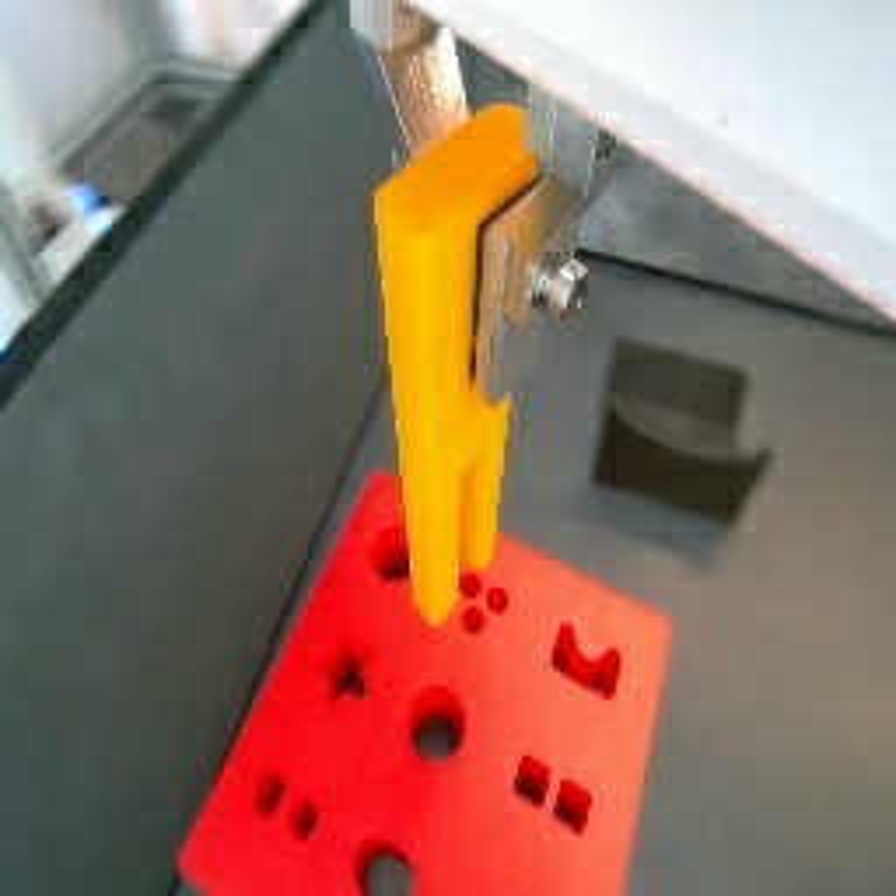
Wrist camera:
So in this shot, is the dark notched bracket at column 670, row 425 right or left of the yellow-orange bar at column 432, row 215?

Right

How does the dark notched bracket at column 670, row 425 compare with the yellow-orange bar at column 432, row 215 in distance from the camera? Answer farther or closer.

Farther

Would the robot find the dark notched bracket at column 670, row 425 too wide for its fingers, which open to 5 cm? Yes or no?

Yes

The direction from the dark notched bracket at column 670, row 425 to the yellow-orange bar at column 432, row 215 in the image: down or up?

Up

